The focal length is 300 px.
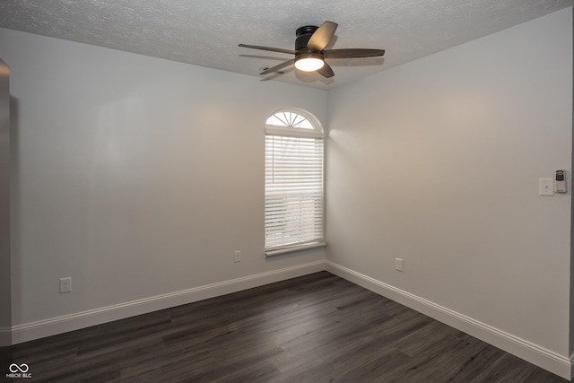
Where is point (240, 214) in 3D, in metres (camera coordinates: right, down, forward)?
(-0.56, 0.28, 3.60)

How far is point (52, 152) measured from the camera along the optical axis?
8.53 feet

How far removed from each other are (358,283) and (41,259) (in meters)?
3.36

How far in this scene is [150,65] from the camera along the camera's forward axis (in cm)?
299

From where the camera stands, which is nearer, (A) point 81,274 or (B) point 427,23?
(B) point 427,23

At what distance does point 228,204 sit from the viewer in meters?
3.50

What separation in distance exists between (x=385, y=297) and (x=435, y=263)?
79 centimetres

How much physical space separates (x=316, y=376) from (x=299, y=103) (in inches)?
123

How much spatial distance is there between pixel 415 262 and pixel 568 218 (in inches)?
52.9

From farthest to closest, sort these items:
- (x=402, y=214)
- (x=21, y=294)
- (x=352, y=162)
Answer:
1. (x=352, y=162)
2. (x=402, y=214)
3. (x=21, y=294)

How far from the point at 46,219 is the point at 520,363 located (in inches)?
161

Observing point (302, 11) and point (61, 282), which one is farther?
point (61, 282)

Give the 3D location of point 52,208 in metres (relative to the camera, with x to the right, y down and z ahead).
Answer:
(-2.07, 0.15, 2.61)

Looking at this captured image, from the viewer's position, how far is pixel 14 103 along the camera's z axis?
8.04ft

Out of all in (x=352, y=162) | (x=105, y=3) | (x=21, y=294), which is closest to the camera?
(x=105, y=3)

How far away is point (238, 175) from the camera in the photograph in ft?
11.6

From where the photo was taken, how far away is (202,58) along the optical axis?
3035 millimetres

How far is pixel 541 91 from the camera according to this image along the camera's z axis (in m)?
2.21

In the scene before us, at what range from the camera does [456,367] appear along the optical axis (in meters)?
2.24

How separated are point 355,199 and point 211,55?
7.79ft

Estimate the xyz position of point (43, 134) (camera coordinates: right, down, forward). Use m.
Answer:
(-2.11, -0.50, 2.56)

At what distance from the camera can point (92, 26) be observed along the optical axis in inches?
93.2

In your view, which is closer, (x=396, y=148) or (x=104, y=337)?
(x=104, y=337)
